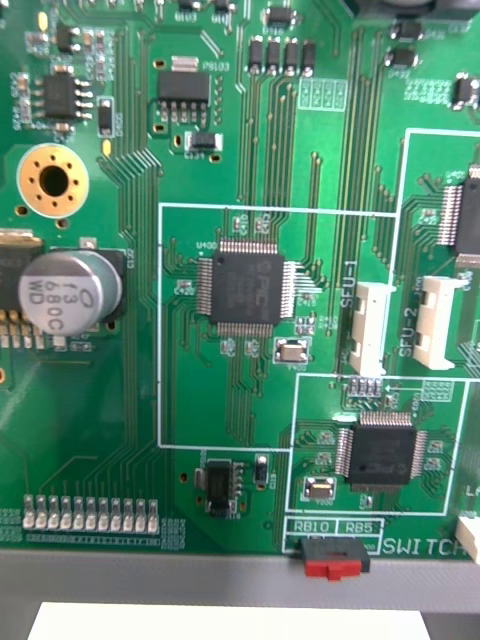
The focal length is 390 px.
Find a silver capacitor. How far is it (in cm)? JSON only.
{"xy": [54, 292], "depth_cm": 4.5}
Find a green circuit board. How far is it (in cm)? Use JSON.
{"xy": [227, 378], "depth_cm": 5.8}
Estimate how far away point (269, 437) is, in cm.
6.0
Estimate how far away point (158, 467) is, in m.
0.061
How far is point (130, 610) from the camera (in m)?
0.228
